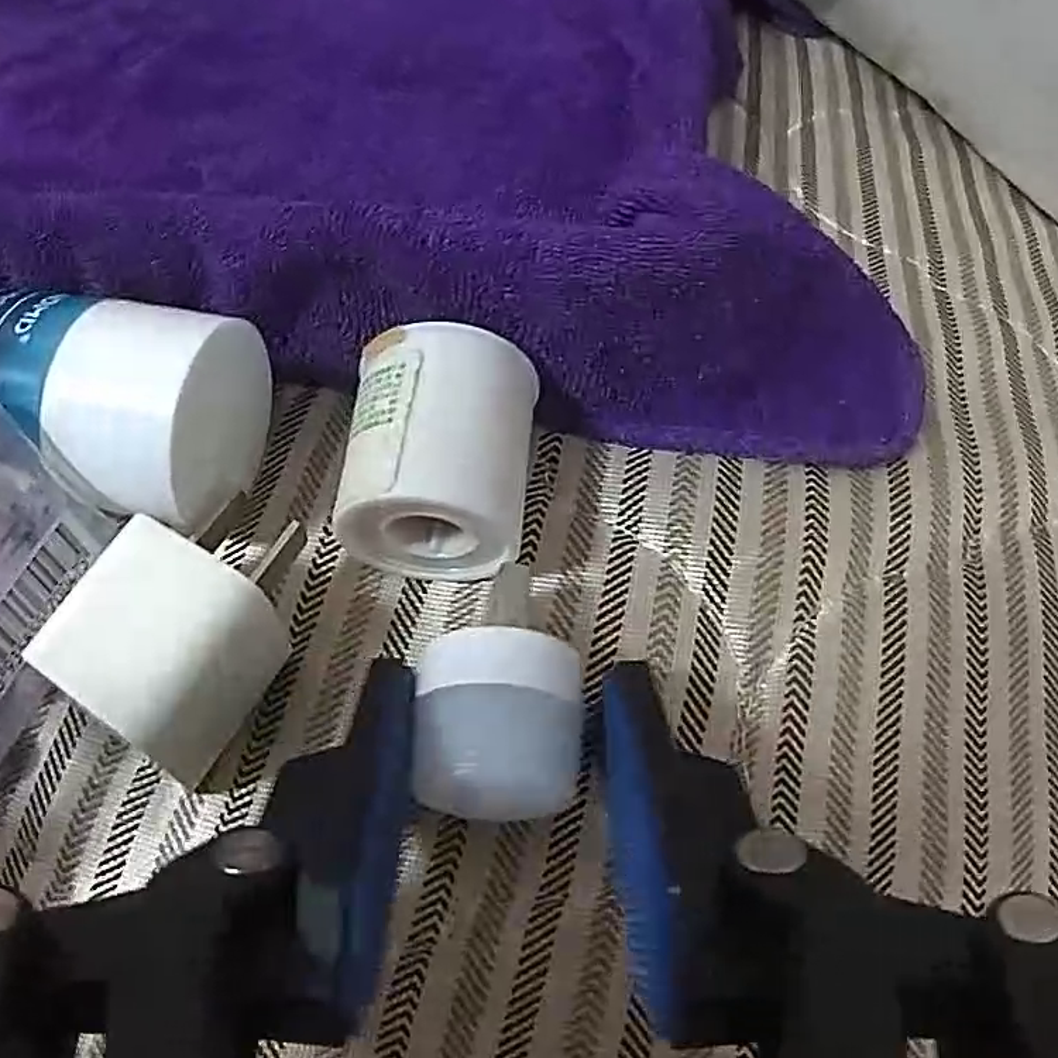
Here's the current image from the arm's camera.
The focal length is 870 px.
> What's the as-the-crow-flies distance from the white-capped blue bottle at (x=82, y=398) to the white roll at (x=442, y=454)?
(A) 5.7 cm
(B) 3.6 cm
A
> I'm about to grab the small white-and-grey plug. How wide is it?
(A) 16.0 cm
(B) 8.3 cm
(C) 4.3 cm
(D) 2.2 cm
D
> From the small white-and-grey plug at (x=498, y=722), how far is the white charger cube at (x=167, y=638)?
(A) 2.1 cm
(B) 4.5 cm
B
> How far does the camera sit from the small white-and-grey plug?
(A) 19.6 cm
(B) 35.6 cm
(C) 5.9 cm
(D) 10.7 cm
D
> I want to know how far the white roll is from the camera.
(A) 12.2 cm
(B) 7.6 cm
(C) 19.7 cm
A
